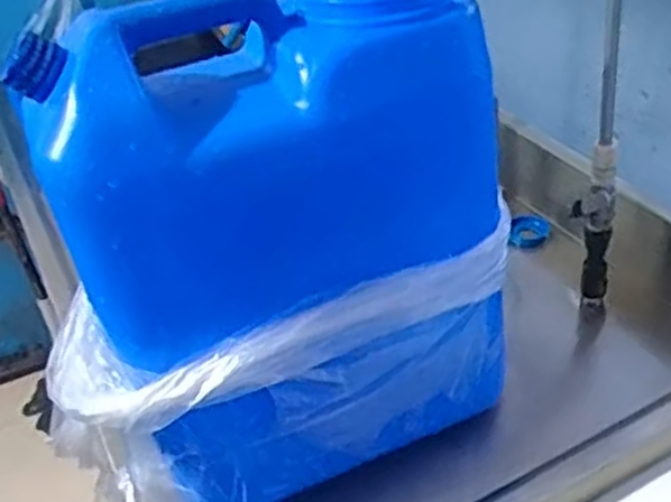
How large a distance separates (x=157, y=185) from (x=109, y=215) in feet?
0.114

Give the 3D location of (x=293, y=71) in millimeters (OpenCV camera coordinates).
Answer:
(-27, -123, 564)

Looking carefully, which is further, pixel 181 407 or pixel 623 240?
pixel 623 240

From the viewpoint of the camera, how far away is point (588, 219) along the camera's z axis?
81.3 cm

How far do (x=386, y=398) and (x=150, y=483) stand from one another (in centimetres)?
21.7

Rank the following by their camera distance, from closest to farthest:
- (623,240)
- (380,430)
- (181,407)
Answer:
1. (181,407)
2. (380,430)
3. (623,240)

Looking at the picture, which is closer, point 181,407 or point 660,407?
point 181,407

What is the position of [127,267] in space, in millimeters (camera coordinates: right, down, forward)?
(-136, 12, 544)

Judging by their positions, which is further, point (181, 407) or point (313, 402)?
point (313, 402)

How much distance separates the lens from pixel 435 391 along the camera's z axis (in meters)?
0.687

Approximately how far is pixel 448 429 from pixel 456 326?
14.9 centimetres

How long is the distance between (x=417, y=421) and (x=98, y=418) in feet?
0.903

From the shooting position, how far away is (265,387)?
0.591 m

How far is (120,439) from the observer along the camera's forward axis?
2.101 feet

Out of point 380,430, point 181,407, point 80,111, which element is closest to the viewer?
point 80,111

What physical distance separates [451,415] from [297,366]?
20.4cm

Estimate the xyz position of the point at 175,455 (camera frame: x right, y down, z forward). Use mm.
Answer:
(-127, 165, 645)

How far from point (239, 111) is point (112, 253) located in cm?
12.4

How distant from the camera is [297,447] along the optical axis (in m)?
0.662

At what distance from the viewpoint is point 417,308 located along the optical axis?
61.0cm

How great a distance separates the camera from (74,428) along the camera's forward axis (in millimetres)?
1473

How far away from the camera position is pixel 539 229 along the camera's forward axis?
1.003 m

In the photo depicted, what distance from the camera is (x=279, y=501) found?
0.700m
